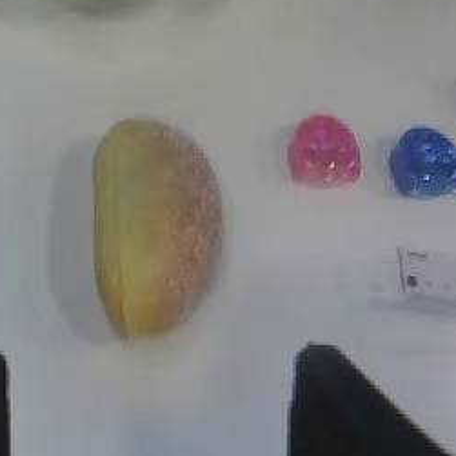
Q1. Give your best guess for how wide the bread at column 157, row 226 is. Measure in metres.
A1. I'd estimate 0.059 m.

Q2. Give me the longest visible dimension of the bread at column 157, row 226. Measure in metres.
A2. About 0.107 m, I think.

